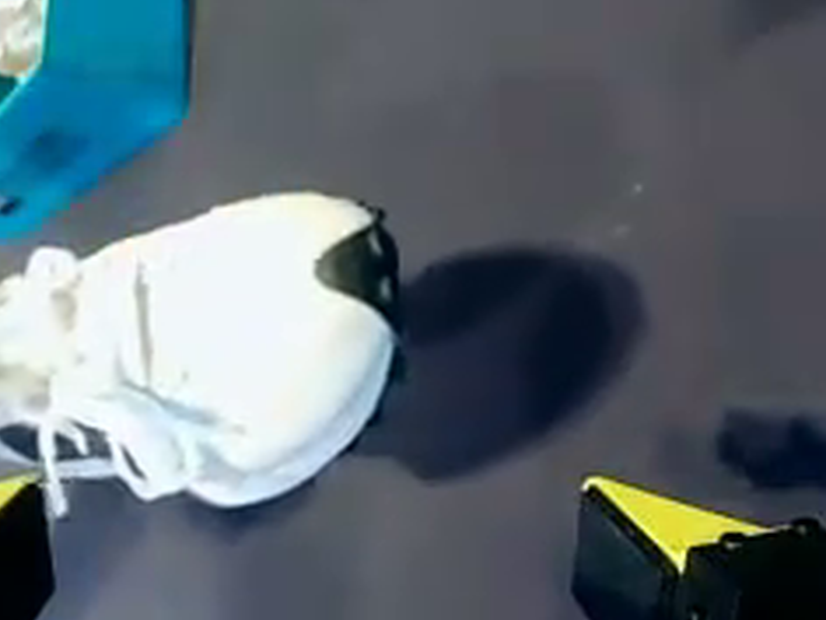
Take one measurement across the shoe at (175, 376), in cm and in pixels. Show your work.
True size: about 9.5 cm
Opposite edges: (142, 236), (205, 498)
Size in the image = sqrt((205 - 142)^2 + (498 - 236)^2) = 269 px
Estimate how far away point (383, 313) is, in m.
0.22
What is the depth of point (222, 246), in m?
0.23
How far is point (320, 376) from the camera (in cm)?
21.8
